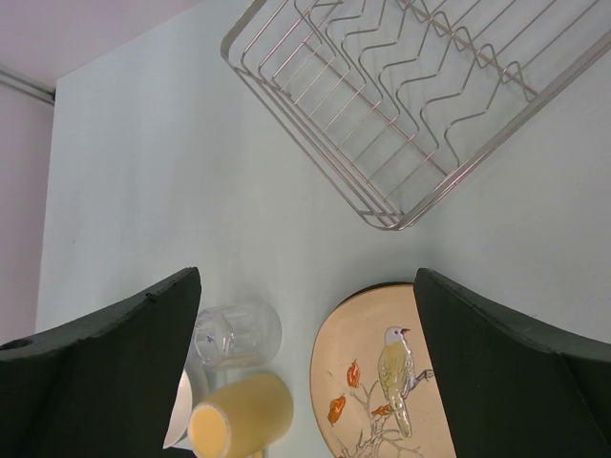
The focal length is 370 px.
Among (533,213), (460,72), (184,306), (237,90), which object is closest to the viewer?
(184,306)

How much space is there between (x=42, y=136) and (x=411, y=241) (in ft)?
2.804

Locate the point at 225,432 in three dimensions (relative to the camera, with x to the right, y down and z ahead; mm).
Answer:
(-83, 198, 361)

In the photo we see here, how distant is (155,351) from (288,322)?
367mm

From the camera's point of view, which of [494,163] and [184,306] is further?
[494,163]

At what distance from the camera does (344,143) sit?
1.525 ft

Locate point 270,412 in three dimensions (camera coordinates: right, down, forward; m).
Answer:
(-0.045, 0.202, 0.409)

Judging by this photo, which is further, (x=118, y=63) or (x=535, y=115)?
(x=118, y=63)

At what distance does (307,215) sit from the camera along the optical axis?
47.4 centimetres

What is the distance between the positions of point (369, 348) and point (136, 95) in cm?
59.5

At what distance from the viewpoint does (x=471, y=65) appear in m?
0.405

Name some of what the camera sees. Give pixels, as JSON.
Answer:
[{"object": "glass", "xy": [236, 334]}]

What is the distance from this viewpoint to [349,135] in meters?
0.462

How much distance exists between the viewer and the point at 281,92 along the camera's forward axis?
1.707ft

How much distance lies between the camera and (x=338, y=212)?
1.495 feet

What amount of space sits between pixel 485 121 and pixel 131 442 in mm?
410

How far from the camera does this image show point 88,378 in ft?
0.247

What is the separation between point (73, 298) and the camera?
0.670 metres
